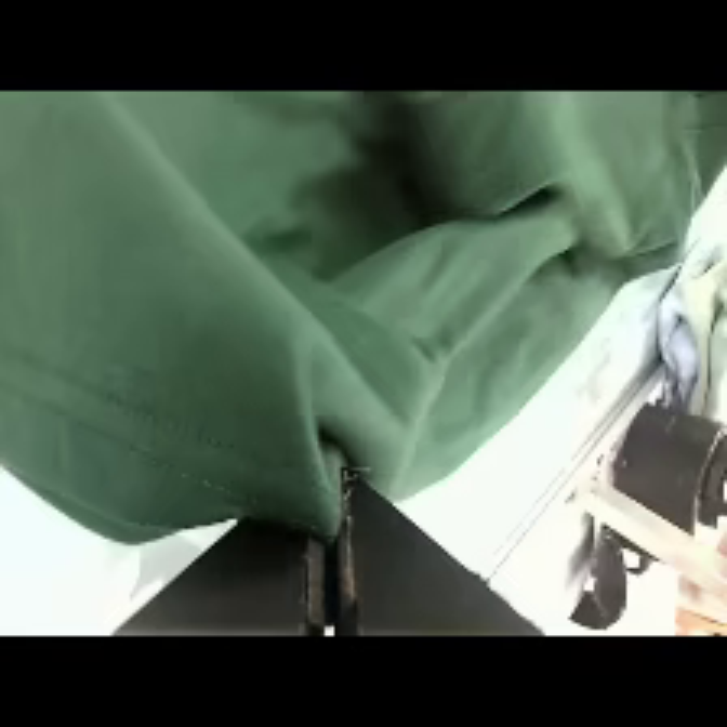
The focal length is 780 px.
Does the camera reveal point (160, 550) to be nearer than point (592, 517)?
Yes

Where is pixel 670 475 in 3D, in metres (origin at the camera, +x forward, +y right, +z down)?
(0.641, 0.272, 0.082)

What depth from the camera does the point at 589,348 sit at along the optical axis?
1.972 feet

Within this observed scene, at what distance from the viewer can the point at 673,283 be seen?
0.723m

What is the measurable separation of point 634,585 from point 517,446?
0.812ft

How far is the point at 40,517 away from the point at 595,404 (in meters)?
0.489

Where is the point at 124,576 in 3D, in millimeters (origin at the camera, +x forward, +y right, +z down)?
(295, -81, 76)

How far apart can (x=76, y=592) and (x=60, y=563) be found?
16mm

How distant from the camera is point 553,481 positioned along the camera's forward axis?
0.604 m

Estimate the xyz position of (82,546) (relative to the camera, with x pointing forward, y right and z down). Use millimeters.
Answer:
(276, -91, 60)

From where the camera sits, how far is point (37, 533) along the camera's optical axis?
26.0 cm

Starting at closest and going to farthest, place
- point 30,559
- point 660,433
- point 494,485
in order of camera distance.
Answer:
point 30,559
point 494,485
point 660,433

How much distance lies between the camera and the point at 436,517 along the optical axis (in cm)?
47.4

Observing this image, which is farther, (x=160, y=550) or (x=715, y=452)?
(x=715, y=452)

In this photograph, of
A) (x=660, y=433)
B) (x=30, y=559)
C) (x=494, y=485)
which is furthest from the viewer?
(x=660, y=433)

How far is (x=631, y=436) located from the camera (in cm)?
67.5

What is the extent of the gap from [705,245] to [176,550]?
647mm

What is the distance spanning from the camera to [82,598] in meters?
0.282

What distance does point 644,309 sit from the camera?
0.680 meters

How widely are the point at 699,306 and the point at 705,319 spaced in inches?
0.55

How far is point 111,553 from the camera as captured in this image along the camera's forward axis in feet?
0.941

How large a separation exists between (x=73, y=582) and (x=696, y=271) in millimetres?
672

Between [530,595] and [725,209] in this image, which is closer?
[530,595]
